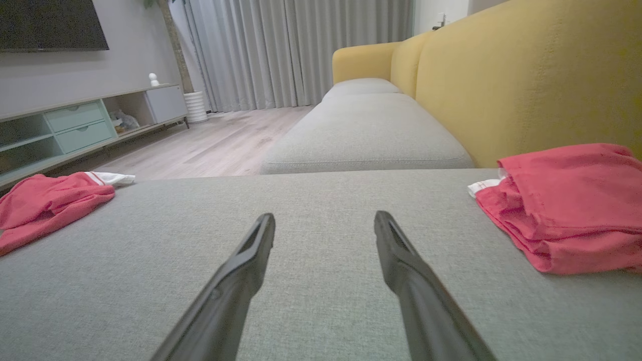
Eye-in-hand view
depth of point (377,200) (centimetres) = 32.6
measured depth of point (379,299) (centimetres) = 19.7
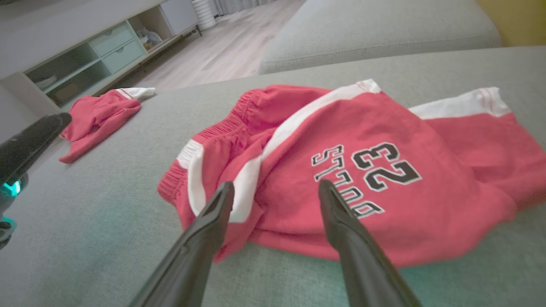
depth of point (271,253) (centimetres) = 16.0
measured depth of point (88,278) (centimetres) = 20.2
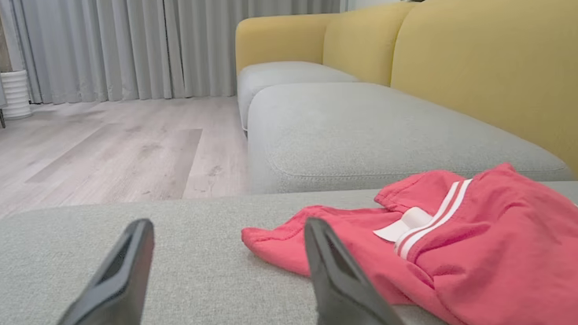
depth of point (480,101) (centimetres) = 112.7
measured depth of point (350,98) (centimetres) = 121.3
